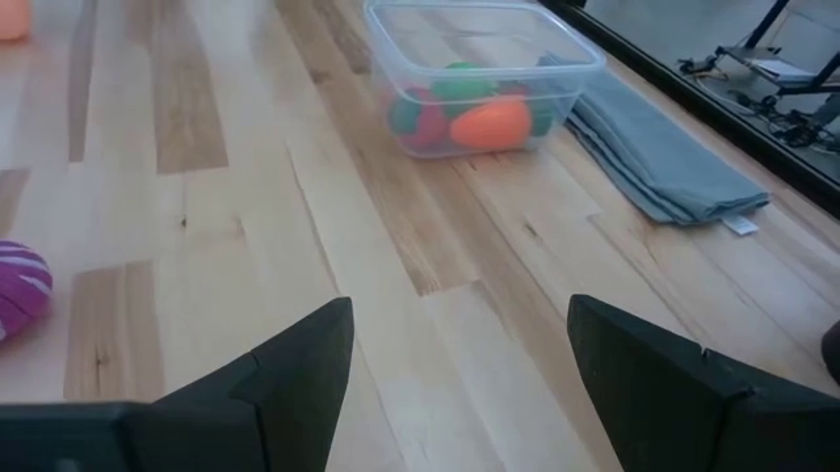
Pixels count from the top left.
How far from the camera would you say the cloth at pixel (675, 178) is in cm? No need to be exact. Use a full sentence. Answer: Along the camera's viewing axis, the cloth at pixel (675, 178) is 37 centimetres out.
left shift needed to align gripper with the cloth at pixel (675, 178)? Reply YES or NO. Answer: NO
